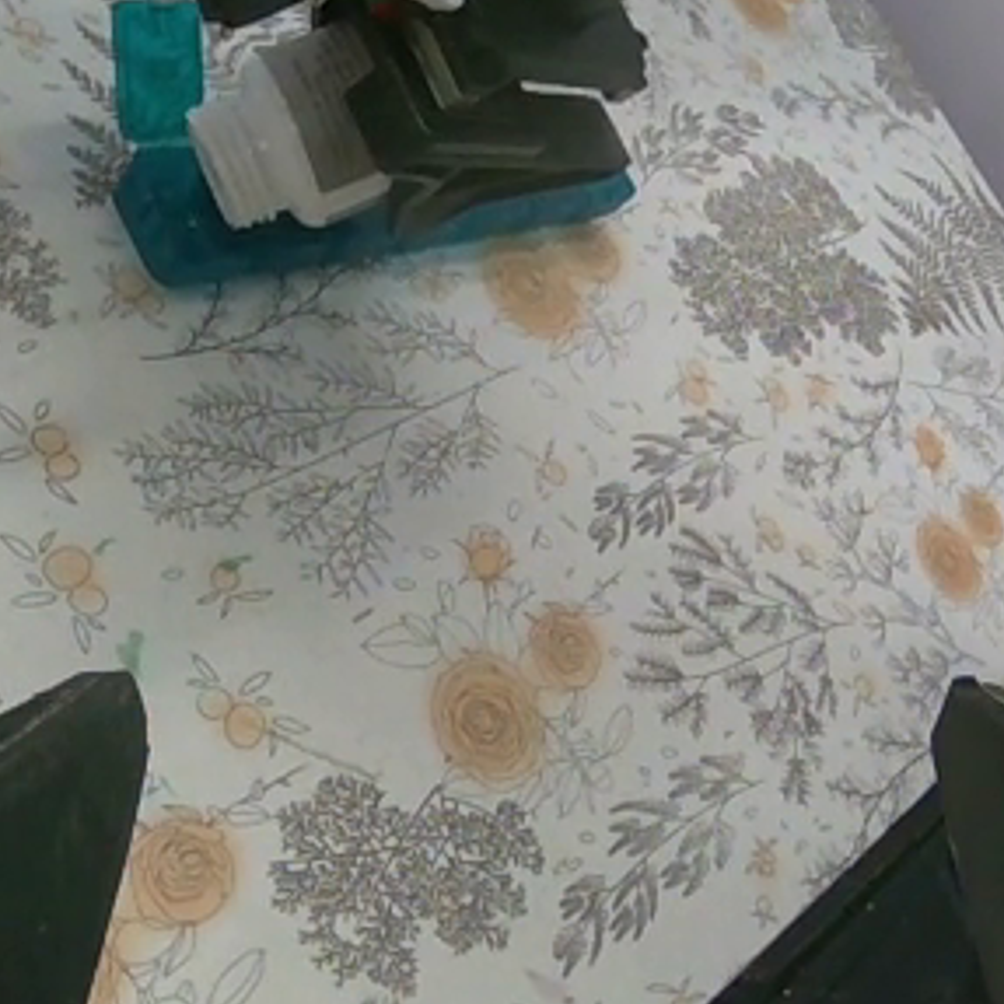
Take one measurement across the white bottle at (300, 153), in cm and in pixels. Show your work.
Real size ≈ 4.9 cm
Endpoints: (264, 52), (326, 226)
Size in pixels = √((326 - 264)² + (226 - 52)²) = 185 px
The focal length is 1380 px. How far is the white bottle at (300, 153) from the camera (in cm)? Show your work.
Distance from the camera = focal length · real size / size in pixels = 1380 · 4.9 / 185 = 36.6 cm
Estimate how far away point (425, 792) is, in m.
0.386
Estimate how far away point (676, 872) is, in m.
0.426
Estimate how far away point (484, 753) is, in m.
0.403
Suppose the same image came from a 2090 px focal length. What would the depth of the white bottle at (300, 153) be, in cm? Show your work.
Distance from the camera = focal length · real size / size in pixels = 2090 · 4.9 / 185 = 55.4 cm
